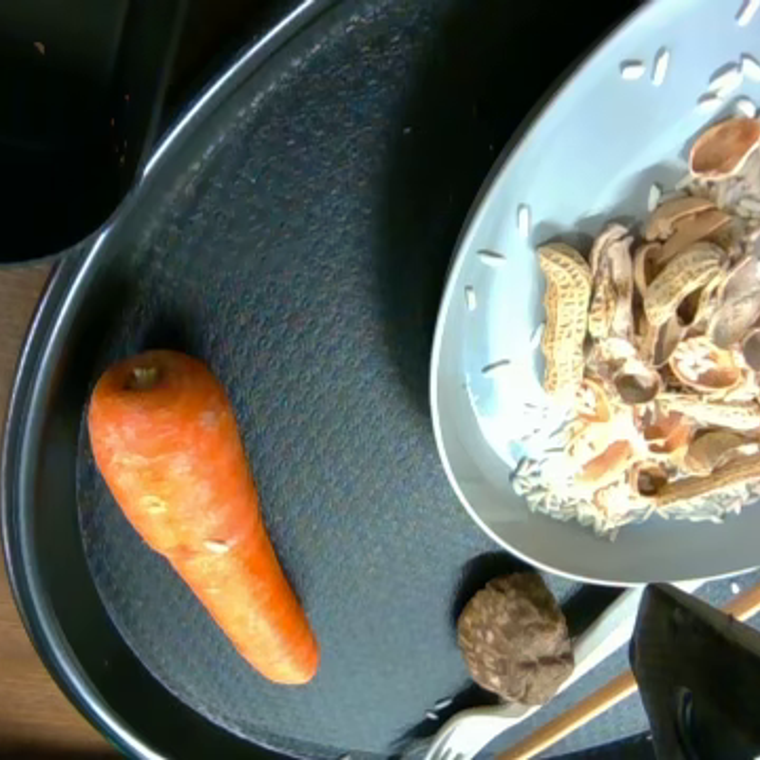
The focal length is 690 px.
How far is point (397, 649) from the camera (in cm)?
24.9
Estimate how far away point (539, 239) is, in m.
0.162
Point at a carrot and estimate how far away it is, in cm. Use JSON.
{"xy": [203, 518], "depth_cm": 15.8}
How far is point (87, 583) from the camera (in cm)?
20.4
